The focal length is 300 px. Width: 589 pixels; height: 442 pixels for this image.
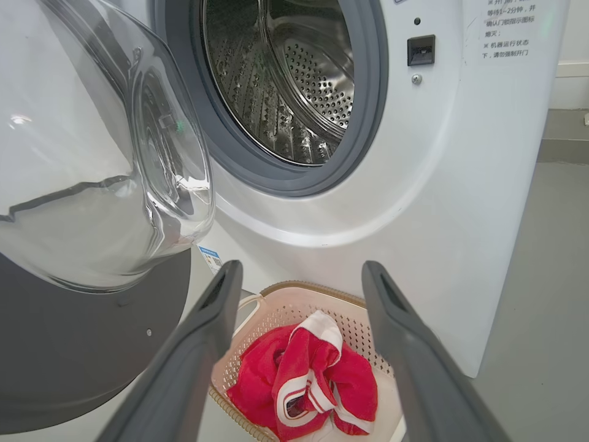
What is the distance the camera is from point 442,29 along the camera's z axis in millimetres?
254

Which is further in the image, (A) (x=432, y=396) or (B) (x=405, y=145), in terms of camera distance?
(B) (x=405, y=145)

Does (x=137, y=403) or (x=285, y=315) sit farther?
(x=285, y=315)

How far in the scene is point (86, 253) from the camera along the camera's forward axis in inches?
9.56

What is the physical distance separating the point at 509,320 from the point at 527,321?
0.03 metres

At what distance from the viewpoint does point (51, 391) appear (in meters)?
0.19

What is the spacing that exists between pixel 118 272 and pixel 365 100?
294mm

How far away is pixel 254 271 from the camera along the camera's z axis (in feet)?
2.11

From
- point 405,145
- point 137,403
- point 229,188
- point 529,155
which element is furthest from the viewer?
point 229,188

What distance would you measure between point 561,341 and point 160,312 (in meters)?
0.64

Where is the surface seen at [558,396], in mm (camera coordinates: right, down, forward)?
(403, 266, 424)

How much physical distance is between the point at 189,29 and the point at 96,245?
0.36 meters

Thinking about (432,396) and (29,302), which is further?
(29,302)

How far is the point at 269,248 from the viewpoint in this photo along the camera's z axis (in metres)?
0.55

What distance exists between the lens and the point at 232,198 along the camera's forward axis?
55.5cm

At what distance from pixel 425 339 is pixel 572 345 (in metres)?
0.63

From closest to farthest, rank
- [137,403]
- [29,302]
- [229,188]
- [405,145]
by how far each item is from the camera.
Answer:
[137,403]
[29,302]
[405,145]
[229,188]

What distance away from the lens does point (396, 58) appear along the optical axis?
28.7 cm

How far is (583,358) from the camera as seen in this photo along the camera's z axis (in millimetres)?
460

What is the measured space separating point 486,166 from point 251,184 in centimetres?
33.7

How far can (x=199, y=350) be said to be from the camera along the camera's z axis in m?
0.07

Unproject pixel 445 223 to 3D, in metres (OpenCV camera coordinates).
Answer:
(0.164, 0.004, 0.329)

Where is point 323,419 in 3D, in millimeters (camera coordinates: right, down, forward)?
(44, 306, 437)
